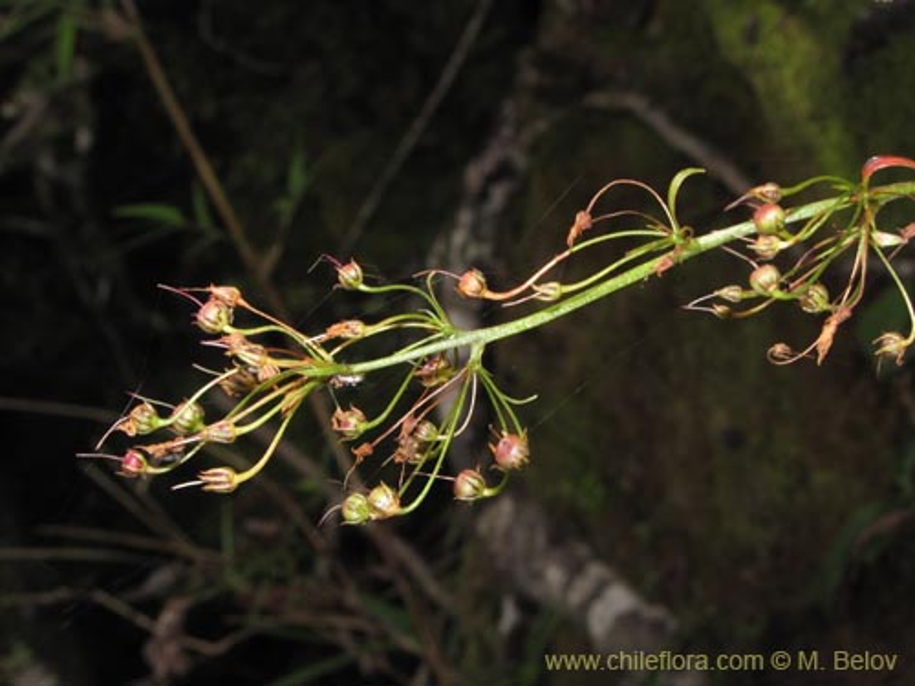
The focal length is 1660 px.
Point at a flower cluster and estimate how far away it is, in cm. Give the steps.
Location: (330, 372)
Edge pixels: (136, 397), (513, 408)
Span in pixels = √((513 − 136)² + (408 − 397)²) = 377 px
True span ≈ 9.5 cm
Depth = focal length × true span / span in pixels = 1660 × 9.5 / 377 = 41.8 cm
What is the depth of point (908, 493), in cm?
60.1
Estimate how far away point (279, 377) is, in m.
0.411
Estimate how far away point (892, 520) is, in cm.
60.5
